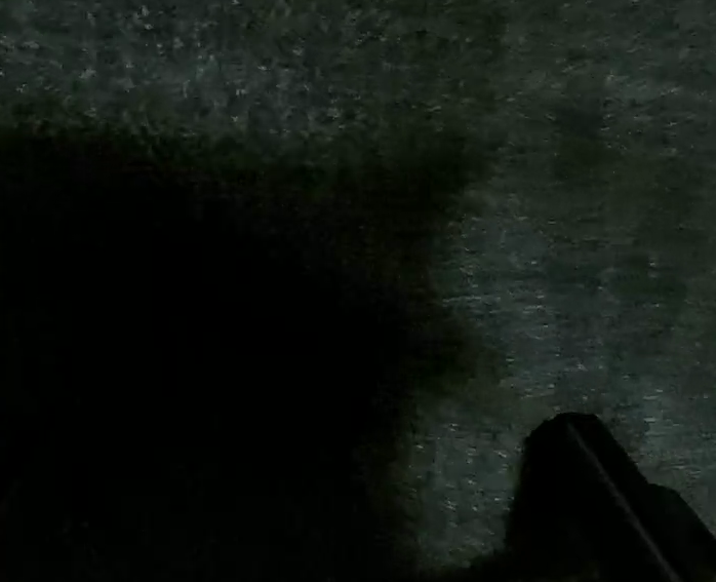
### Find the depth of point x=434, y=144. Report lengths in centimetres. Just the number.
11.4

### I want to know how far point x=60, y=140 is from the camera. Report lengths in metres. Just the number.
0.103

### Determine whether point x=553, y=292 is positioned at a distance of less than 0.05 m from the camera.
No

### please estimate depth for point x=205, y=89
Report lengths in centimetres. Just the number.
10.6

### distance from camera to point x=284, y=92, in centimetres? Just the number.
10.8

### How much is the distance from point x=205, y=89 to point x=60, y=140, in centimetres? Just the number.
2.9

